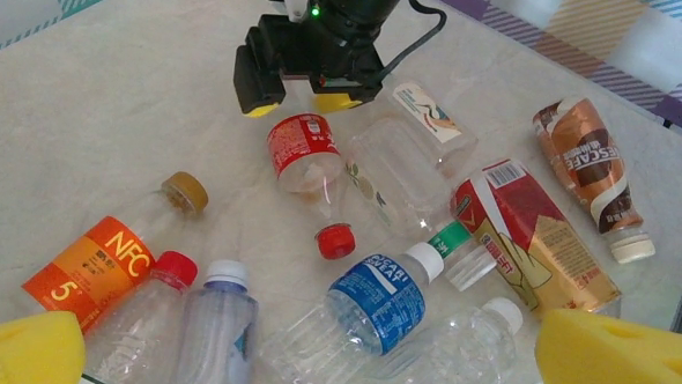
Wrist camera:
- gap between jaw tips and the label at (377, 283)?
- 9.7 in
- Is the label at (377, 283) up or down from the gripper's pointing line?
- down
